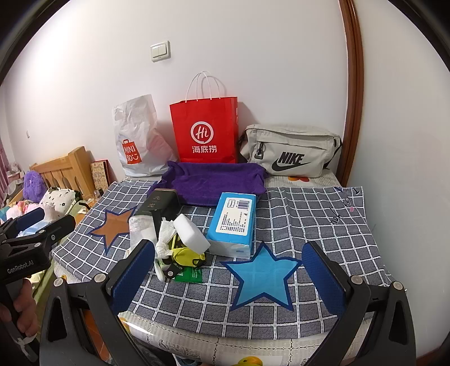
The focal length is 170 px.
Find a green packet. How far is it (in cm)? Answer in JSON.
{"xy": [189, 275], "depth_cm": 30.5}
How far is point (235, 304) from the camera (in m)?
0.261
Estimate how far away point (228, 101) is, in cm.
52.3
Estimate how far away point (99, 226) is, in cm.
42.6
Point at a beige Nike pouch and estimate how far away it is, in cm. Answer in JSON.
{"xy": [294, 151], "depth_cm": 56.4}
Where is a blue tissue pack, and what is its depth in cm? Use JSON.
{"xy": [232, 228], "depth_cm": 34.9}
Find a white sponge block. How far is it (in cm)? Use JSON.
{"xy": [191, 235], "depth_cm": 28.7}
